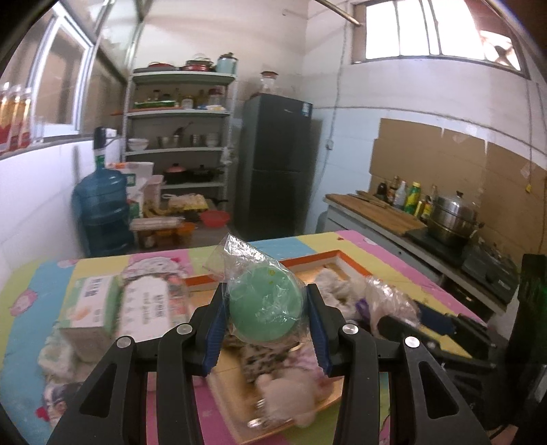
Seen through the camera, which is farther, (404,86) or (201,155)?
(201,155)

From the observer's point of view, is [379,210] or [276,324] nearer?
[276,324]

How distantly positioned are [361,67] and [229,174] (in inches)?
68.65

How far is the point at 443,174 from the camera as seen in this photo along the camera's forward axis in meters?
0.963

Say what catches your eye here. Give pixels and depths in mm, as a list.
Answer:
- table [301, 245]: 488 mm

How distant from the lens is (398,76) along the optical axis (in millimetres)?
1064

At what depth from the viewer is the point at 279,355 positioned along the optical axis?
0.563 feet

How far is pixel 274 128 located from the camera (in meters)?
1.742

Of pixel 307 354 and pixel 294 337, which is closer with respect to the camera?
pixel 294 337

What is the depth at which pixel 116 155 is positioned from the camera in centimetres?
130.6

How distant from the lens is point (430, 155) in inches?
40.48

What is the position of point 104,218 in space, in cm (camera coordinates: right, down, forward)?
(-73.9, -7.1, 72.9)

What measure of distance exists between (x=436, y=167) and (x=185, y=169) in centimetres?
210.0

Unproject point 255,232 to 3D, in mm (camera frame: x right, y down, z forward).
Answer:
(-144, -21, 2127)

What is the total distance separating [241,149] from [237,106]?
520 millimetres

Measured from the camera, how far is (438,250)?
672 mm

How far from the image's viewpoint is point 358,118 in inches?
60.52

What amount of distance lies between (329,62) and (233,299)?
8.224ft
